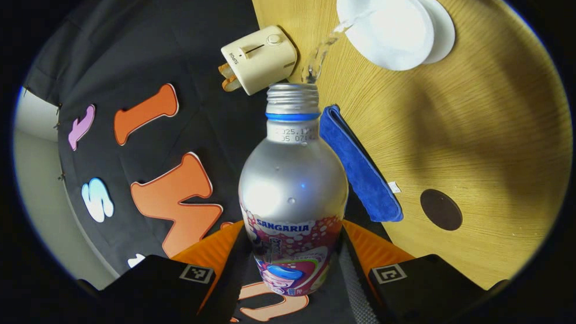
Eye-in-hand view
Q: How far is the surface at (181, 53) away from the surface at (164, 171)?
A: Roughly 43.1 cm
Q: Is it the case that the surface at (377, 62) is closer to the camera than the surface at (164, 171)? Return a boolean.
A: True
Q: How far from the camera would you say the surface at (181, 53) is?
A: Roughly 41.9 cm
Q: From this vantage point, how far off is the surface at (285, 61)?
A: Roughly 36.9 cm
Q: What is the distance between the camera and the surface at (406, 185)?
A: Roughly 29.2 cm
Q: Where along the depth axis is the surface at (389, 153), counting from the camera?
A: Roughly 28.6 cm
Q: What's the range from the camera to the surface at (321, 249)?
A: Roughly 10.3 cm
